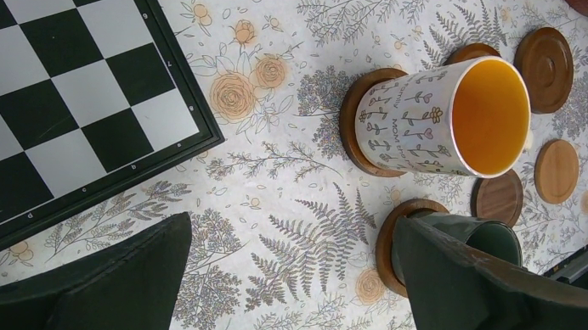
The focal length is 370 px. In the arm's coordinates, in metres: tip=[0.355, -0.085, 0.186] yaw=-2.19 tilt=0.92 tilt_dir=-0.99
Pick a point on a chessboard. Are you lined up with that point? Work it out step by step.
Chessboard: pixel (73, 109)
Spot straight below the gripper: (208, 197)
Error right in the image ≈ -0.094 m
Error up in the image ≈ 0.063 m
Image right, in the arm's axes = (cos(yaw), sin(yaw)) = (cos(-2.19), sin(-2.19)) = (-0.580, -0.814)
Image up, in the arm's axes = (-sin(yaw), cos(yaw)) = (0.814, -0.580)
Move = error right · image right + error up · image up = -0.094 · (-0.580, -0.814) + 0.063 · (0.814, -0.580) = (0.106, 0.040) m
Goal = tip + move = (0.355, -0.085) + (0.106, 0.040) = (0.461, -0.045) m
Length of the move = √(0.106² + 0.040²) = 0.113 m
Lined up (within 0.02 m)? 0.113 ≥ 0.02, so no
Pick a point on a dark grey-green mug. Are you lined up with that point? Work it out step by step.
Dark grey-green mug: pixel (489, 236)
Spot straight below the gripper: (208, 197)
Error right in the image ≈ 0.231 m
Error up in the image ≈ -0.038 m
Image right, in the arm's axes = (cos(yaw), sin(yaw)) = (cos(-2.19), sin(-2.19)) = (-0.580, -0.814)
Image up, in the arm's axes = (-sin(yaw), cos(yaw)) = (0.814, -0.580)
Move = error right · image right + error up · image up = 0.231 · (-0.580, -0.814) + (-0.038) · (0.814, -0.580) = (-0.165, -0.166) m
Goal = tip + move = (0.355, -0.085) + (-0.165, -0.166) = (0.190, -0.251) m
Length of the move = √((-0.165)² + (-0.166)²) = 0.234 m
Lined up (within 0.02 m)? 0.234 ≥ 0.02, so no
